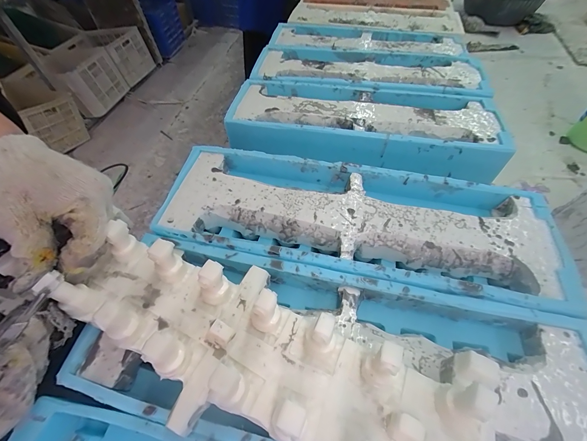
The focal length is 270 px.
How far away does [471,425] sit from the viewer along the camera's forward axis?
19.9cm

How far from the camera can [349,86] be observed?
54.3 cm

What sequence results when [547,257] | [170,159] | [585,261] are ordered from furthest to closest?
[170,159] → [585,261] → [547,257]

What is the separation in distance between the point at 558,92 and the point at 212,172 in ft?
3.04

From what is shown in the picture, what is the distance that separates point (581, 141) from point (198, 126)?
2104mm

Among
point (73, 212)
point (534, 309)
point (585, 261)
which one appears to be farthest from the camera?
point (585, 261)

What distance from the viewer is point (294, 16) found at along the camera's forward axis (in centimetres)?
83.3

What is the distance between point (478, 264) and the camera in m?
0.31

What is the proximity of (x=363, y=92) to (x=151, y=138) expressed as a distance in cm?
196.4

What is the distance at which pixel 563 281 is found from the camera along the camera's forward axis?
11.08 inches

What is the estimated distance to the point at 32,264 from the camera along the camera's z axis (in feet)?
0.70

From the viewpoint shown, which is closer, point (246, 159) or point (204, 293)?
point (204, 293)

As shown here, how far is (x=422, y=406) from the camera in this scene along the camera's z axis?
20.7 cm

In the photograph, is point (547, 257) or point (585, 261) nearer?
point (547, 257)

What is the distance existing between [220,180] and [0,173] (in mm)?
209

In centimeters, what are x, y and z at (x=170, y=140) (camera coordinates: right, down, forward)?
(-91.1, -59.4, 202.7)

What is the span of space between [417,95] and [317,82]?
7.73 inches

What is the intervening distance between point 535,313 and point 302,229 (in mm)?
248

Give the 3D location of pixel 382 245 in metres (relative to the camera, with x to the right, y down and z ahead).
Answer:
(0.105, 0.029, 0.325)

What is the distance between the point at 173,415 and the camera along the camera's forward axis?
0.20m

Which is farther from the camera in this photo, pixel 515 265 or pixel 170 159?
pixel 170 159

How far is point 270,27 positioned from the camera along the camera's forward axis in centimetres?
135.3

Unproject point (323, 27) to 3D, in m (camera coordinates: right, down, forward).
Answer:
(0.084, -0.545, 0.773)
